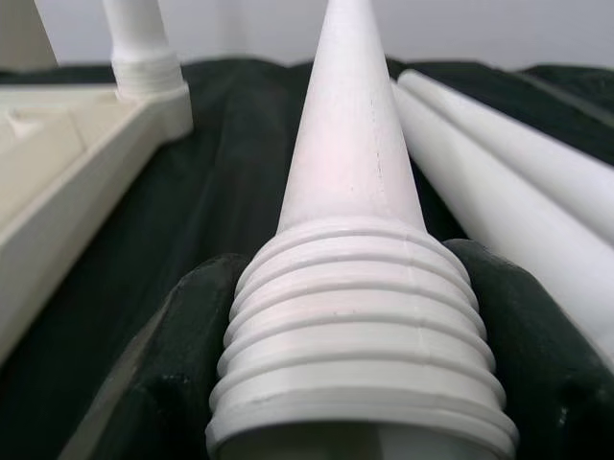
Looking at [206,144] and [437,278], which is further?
[206,144]

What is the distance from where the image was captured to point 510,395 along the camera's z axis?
6.1 cm

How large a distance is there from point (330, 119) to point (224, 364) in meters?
0.080

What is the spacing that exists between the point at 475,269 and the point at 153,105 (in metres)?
0.261

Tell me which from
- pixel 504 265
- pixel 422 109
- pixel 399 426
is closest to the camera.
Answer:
pixel 399 426

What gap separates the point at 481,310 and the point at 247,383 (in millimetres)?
44

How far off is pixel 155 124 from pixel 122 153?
0.058 m

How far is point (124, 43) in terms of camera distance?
10.55 inches

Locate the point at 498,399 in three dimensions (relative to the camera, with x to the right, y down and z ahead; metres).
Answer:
(0.029, 0.027, 0.059)

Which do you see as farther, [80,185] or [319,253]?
[80,185]

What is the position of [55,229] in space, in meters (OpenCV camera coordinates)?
(-0.105, 0.002, 0.161)

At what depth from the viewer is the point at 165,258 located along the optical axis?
0.179 m

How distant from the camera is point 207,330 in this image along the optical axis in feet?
0.212

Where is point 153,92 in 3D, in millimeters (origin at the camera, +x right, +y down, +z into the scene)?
(-111, -96, 279)

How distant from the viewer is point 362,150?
0.332 feet

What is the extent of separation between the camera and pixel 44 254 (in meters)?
0.154

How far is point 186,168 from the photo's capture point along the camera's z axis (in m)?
0.246

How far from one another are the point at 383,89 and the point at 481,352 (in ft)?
0.353

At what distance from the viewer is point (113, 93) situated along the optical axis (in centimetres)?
28.4

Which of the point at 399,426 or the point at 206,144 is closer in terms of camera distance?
the point at 399,426

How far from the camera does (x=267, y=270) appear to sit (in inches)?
2.64

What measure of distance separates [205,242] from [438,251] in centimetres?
13.9

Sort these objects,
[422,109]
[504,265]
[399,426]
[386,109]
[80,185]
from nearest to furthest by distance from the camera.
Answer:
1. [399,426]
2. [504,265]
3. [386,109]
4. [80,185]
5. [422,109]
